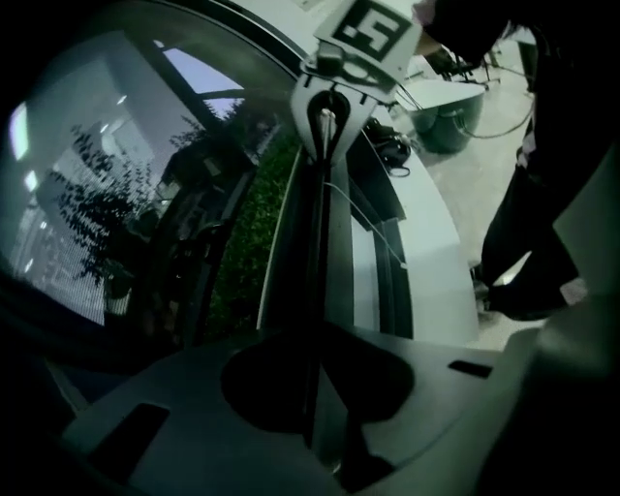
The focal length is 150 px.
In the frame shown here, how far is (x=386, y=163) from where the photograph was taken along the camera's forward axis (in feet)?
2.771

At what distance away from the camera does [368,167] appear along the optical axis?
0.510 meters

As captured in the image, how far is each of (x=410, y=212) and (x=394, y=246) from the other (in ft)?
0.751

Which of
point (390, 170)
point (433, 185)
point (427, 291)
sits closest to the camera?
point (427, 291)

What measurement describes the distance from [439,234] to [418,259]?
0.167 metres

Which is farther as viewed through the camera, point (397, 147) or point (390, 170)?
point (390, 170)

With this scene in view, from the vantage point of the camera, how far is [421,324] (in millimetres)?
552

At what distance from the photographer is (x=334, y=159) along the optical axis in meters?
0.171

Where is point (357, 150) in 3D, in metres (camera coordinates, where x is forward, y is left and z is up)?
(0.453, -0.158, 0.347)

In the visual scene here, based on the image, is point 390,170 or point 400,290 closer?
point 400,290

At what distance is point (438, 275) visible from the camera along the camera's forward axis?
56.5 centimetres

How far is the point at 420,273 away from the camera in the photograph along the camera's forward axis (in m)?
0.615

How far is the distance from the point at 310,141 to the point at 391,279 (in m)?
0.709

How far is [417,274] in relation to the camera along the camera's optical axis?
62.1 centimetres

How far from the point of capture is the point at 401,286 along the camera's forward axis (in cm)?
63.4

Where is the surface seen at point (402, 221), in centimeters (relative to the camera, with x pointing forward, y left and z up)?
(73.2, -49.3, 14.9)

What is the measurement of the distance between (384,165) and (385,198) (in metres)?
0.419
